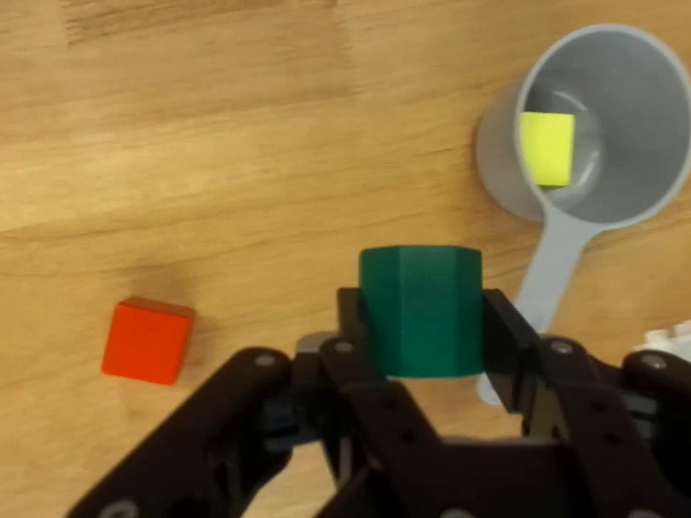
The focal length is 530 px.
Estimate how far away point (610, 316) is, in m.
0.297
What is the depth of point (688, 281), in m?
0.303
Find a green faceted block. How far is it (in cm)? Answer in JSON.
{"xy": [418, 279], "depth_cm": 15.1}
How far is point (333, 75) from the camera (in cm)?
26.7
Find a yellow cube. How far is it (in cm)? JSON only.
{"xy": [546, 128], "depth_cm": 24.6}
